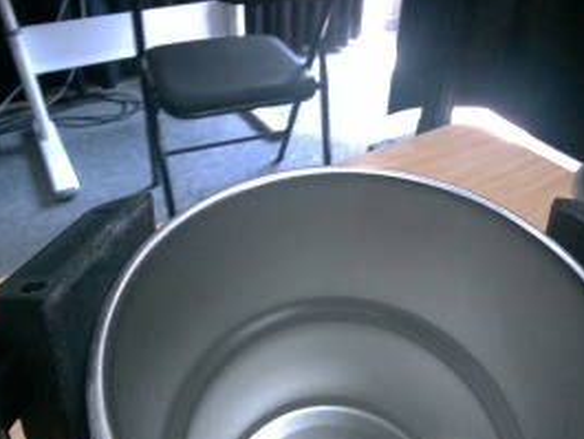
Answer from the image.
<question>How far would I have to move to get from the spot at [459, 226] to the steel cup at [377, 329] in a straight line?</question>
<answer>about 29 mm</answer>
